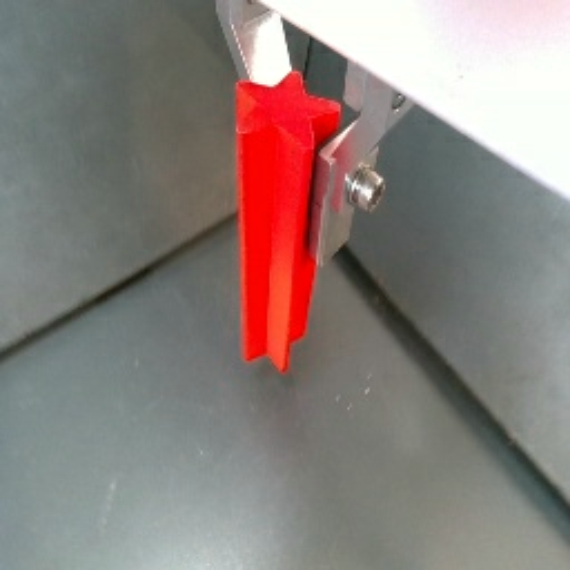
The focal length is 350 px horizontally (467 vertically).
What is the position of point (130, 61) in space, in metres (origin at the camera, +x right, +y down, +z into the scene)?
(-0.094, -0.108, 0.221)

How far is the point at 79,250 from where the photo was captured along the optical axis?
8.43 inches

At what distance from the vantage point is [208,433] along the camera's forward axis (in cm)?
18.7

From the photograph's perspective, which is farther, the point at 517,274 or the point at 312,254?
the point at 517,274

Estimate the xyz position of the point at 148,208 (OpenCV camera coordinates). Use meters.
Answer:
(-0.086, -0.039, 0.230)

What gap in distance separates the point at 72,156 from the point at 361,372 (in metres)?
0.199

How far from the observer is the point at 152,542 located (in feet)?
0.532

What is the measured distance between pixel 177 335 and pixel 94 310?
5.7 centimetres

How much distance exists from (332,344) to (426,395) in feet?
0.189

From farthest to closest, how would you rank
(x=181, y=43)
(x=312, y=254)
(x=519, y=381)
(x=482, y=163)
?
(x=181, y=43)
(x=482, y=163)
(x=519, y=381)
(x=312, y=254)

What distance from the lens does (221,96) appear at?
0.248 m

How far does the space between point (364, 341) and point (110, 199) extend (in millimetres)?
173

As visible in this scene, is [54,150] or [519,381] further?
[54,150]

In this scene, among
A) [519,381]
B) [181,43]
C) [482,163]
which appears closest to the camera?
[519,381]

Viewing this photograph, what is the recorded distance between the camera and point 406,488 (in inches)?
6.89

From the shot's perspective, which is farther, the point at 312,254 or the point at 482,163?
the point at 482,163

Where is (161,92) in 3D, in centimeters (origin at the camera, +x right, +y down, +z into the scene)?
(-7.7, -9.7, 23.0)

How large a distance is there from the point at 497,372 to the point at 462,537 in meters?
0.065

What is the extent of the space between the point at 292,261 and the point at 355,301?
0.100m

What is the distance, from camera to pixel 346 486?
0.575 feet

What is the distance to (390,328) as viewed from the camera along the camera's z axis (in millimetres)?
221

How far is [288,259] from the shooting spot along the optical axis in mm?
144

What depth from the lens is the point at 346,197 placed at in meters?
0.118
